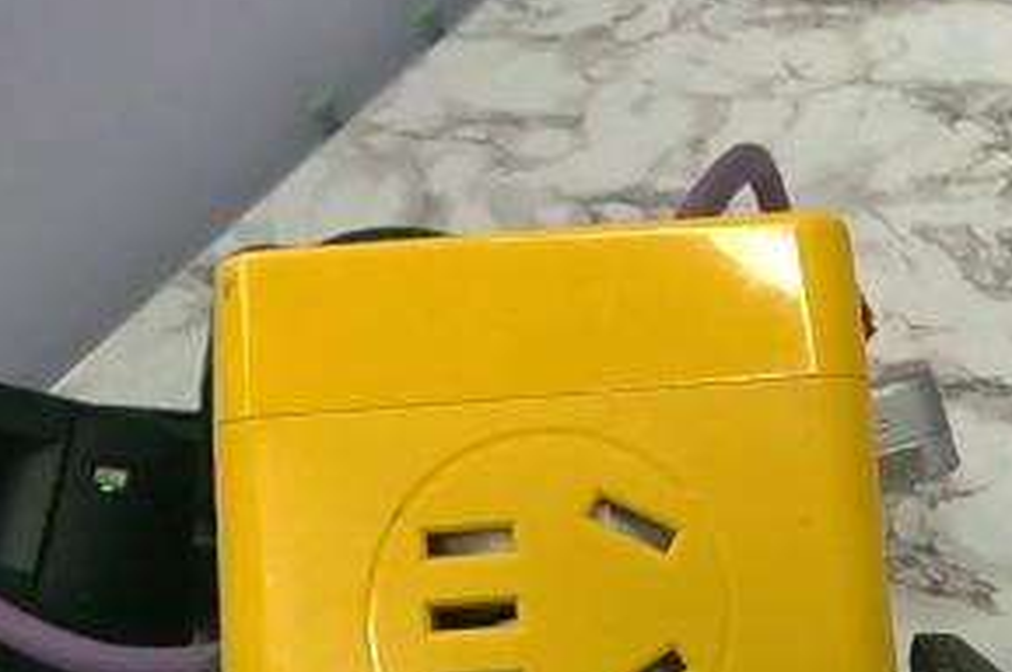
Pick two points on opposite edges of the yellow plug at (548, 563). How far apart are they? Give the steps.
Real size ≈ 5.6 cm
Edge pixels: (221, 587), (881, 540)
Apparent size = √((881 - 221)² + (587 - 540)²) = 662 px
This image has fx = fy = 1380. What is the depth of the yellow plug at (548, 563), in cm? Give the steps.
Depth = focal length · real size / apparent size = 1380 · 5.6 / 662 = 11.7 cm
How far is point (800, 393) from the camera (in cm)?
11.7
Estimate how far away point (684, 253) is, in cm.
11.9
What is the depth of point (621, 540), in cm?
11.5
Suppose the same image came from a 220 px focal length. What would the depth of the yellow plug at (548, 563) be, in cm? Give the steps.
Depth = focal length · real size / apparent size = 220 · 5.6 / 662 = 1.9 cm
